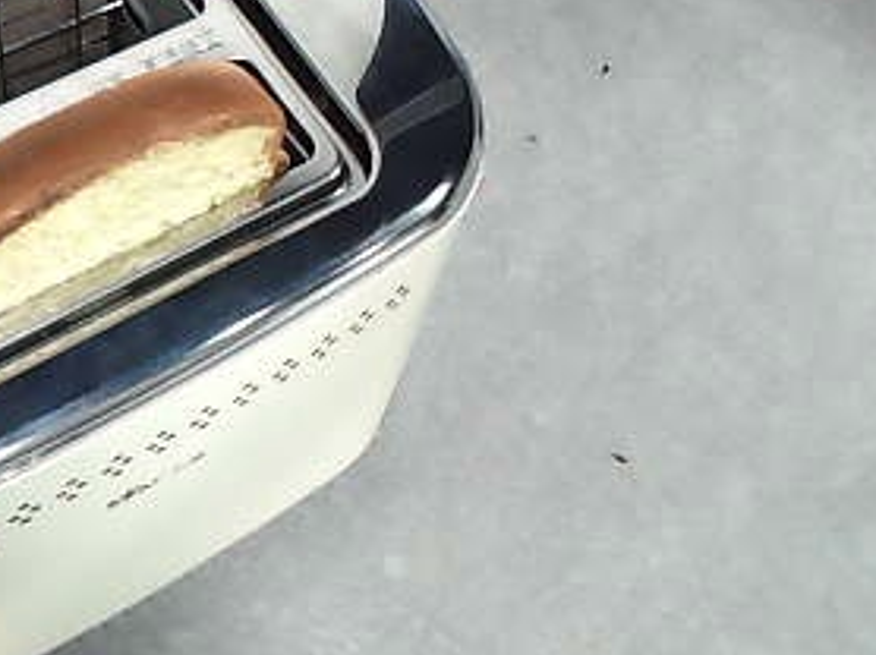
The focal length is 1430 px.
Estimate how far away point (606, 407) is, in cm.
56.2
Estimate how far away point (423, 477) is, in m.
0.541
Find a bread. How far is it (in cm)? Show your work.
Location: (149, 162)
Edge pixels: (33, 124), (109, 276)
Size in pixels = √((109 − 33)² + (276 − 124)²) = 170 px
Physical size ≈ 3.9 cm
Distance from the camera = focal length × physical size ÷ size in pixels = 1430 × 3.9 ÷ 170 = 32.8 cm
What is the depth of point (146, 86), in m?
0.348
